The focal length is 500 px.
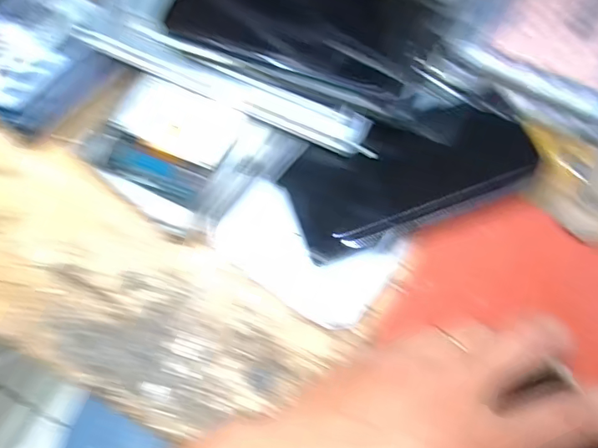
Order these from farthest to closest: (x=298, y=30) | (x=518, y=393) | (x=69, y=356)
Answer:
1. (x=298, y=30)
2. (x=69, y=356)
3. (x=518, y=393)

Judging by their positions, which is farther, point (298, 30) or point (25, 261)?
point (298, 30)

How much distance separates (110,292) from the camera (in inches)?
11.69

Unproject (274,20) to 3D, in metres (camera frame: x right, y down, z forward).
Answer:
(-0.018, -0.145, 0.358)

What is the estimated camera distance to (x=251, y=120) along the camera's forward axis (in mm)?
317

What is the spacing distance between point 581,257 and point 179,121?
25.9 cm

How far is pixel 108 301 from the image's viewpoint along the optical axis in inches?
11.62

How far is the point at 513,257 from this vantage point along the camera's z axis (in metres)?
0.30

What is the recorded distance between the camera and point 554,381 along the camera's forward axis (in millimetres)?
218

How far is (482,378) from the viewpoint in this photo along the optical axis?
217 mm

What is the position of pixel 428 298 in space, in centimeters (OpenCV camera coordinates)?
(7.7, 4.4, 29.6)

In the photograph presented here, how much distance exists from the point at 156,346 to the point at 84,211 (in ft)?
0.32

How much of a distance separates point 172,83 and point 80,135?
0.220ft

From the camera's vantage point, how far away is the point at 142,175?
303mm

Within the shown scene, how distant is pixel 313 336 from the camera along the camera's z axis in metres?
0.29

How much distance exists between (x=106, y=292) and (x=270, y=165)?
0.12m

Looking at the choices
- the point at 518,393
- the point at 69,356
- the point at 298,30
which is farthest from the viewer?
the point at 298,30

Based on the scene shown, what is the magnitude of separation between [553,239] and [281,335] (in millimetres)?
174

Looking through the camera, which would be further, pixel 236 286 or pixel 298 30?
pixel 298 30

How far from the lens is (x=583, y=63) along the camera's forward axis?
0.969 ft

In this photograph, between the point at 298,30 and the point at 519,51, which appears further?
the point at 298,30

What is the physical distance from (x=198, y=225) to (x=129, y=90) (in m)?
0.10

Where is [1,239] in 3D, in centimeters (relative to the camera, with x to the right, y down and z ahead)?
(-18.2, 0.9, 30.7)
